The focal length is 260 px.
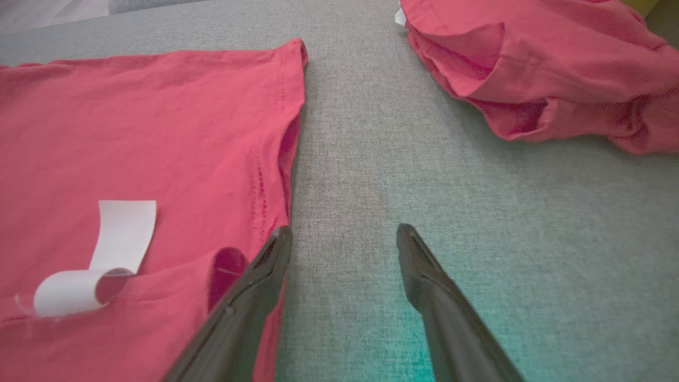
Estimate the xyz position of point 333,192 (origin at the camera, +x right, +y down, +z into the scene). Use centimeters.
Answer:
(-0.3, -0.9, 12.3)

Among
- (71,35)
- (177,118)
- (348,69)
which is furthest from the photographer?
(71,35)

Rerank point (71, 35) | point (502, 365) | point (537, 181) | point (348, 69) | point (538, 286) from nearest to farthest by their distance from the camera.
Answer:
point (502, 365), point (538, 286), point (537, 181), point (348, 69), point (71, 35)

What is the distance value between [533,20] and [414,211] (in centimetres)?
11.2

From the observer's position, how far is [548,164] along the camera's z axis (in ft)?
0.42

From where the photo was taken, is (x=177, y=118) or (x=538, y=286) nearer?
(x=538, y=286)

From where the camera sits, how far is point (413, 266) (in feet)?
0.27

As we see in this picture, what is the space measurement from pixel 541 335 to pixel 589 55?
0.390 ft

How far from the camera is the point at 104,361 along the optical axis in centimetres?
8.9

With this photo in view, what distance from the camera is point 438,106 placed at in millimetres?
149

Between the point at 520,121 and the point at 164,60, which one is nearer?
the point at 520,121

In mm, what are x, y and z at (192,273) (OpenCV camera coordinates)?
(-55, 23, 97)

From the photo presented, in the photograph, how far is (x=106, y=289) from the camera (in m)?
0.09

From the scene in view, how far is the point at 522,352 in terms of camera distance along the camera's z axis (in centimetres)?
9.2

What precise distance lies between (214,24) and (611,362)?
1.028 ft

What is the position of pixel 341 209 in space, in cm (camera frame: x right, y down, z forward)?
(0.1, -0.1, 11.8)

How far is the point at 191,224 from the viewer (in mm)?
115

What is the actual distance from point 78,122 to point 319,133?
144 mm

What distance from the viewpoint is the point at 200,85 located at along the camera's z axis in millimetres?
160

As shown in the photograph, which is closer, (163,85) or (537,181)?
(537,181)

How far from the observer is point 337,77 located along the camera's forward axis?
0.16m

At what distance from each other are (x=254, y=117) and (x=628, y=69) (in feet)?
0.57

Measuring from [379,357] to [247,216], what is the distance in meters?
0.08
